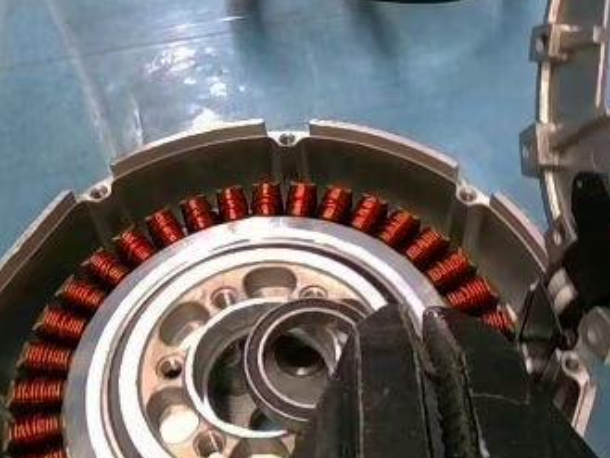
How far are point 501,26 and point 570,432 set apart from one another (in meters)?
0.14

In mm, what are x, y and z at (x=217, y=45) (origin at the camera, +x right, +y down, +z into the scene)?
(-22, -47, 193)

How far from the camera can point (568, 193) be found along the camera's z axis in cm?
10.9

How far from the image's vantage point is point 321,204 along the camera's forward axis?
13.1 cm

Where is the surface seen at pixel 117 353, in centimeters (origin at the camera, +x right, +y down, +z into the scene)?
(-2.9, 1.9, 11.3)

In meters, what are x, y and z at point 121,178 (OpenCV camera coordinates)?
(-0.032, -0.008, 0.130)

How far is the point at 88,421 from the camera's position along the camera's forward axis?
0.347ft

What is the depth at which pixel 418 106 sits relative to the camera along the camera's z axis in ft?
0.58

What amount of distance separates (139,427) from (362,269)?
42mm

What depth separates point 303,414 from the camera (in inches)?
4.09

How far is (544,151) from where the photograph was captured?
0.11 meters

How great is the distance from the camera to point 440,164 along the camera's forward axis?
0.407 feet

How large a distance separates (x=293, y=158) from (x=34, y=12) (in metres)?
0.11

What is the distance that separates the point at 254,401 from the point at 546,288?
4.6 cm

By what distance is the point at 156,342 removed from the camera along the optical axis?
11.2 centimetres

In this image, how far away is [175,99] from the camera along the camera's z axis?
0.18 metres

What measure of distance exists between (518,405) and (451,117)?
112 millimetres

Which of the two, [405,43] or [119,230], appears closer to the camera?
[119,230]

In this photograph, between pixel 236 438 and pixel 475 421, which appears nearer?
pixel 475 421

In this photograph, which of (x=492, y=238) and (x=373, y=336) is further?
(x=492, y=238)

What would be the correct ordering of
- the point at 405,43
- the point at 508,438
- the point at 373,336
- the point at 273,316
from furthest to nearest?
1. the point at 405,43
2. the point at 273,316
3. the point at 373,336
4. the point at 508,438

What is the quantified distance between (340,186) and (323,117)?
4.6 centimetres

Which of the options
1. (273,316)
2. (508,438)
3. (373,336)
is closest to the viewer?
(508,438)
